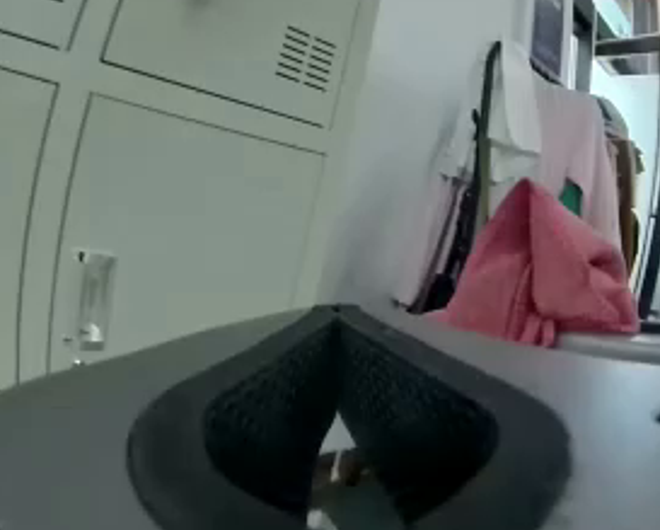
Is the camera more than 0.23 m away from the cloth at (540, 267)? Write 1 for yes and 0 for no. 0
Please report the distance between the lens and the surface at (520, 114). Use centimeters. 84.0 cm
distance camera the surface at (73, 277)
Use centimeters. 33.6 cm
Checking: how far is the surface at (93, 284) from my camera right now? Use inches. 13.7 in
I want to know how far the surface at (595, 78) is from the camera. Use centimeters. 212.9 cm
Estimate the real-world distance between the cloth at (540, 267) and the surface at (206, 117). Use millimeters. 330 mm
